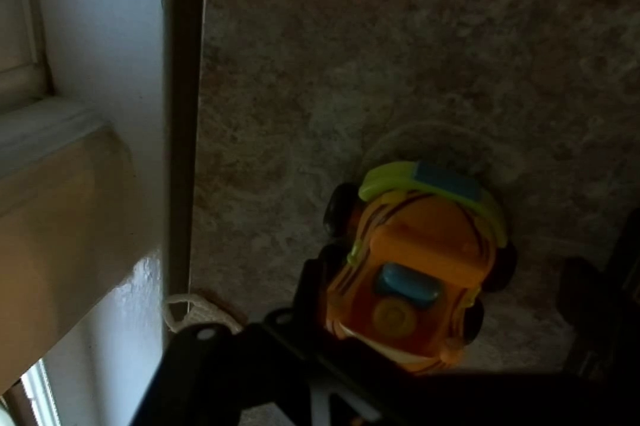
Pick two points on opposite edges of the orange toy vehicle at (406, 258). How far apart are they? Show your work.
Physical span ≈ 8.2 cm
Edges: (324, 220), (478, 293)
Apparent span = √((478 - 324)² + (293 - 220)²) = 170 px
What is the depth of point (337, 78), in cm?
20.8
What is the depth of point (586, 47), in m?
0.178
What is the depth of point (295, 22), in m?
0.199
